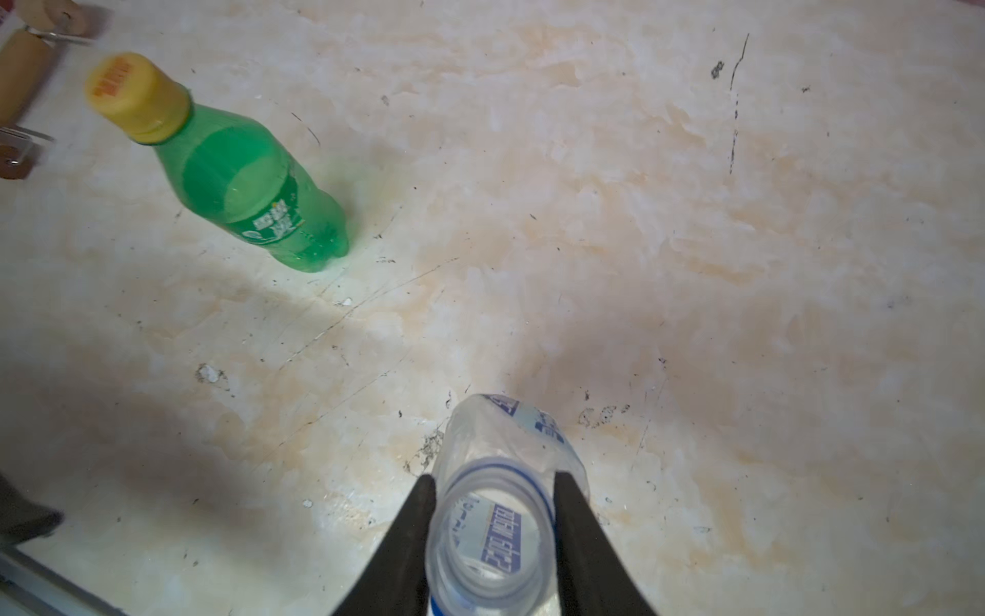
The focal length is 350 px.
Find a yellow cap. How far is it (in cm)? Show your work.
Location: (137, 96)
Edge pixels: (116, 126), (160, 70)
Size in the image = √((160 - 116)² + (126 - 70)²) = 71 px
Real size ≈ 3.0 cm
Distance = focal length · real size / size in the image = 350 · 3.0 / 71 = 14.8 cm
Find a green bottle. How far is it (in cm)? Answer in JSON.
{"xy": [252, 196], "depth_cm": 19.7}
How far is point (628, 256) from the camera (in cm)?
29.0
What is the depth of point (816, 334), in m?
0.270
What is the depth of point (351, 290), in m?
0.291
